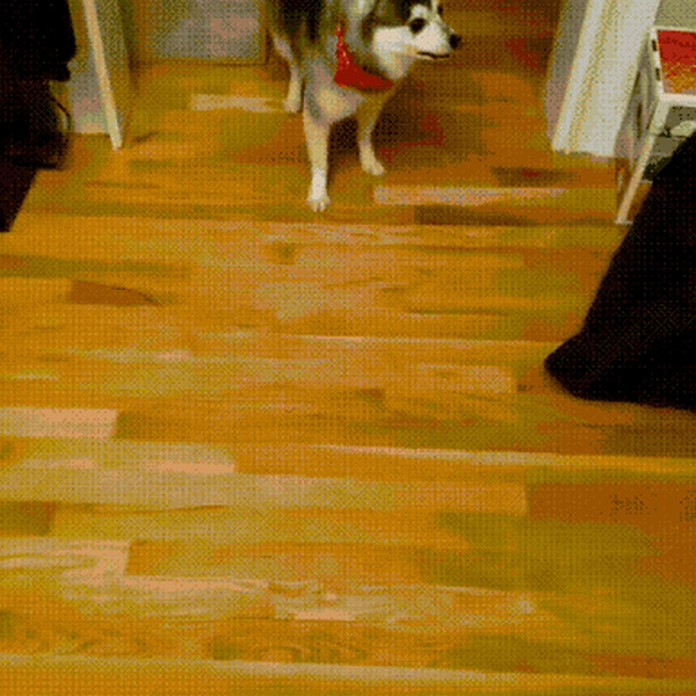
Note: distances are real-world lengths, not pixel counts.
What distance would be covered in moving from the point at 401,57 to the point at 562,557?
1086 millimetres

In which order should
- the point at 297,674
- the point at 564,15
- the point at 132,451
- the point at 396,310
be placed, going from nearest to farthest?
the point at 297,674
the point at 132,451
the point at 396,310
the point at 564,15

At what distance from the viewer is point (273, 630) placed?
1.28 m

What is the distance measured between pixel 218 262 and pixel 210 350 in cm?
27

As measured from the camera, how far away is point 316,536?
54.8 inches

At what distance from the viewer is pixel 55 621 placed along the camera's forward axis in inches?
50.1

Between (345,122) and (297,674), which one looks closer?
(297,674)

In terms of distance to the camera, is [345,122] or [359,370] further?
[345,122]

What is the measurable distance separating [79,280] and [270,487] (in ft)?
2.37

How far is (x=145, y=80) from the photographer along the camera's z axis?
2.28 metres

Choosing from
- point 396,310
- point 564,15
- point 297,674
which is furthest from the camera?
point 564,15

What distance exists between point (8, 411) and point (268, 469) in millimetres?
554

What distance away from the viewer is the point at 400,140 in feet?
7.12

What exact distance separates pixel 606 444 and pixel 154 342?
0.98m

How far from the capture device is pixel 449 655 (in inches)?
50.2

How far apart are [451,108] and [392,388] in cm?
107

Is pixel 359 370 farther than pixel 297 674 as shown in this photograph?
Yes

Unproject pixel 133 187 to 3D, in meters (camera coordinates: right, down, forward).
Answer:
(-0.57, -0.43, 1.99)

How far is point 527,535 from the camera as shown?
4.65 feet

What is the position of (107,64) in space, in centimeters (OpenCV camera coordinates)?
(-63, -74, 194)

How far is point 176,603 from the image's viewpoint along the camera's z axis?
4.28 feet

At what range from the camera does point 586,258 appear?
189 cm

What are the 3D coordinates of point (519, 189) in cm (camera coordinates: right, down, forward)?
(46, -43, 204)
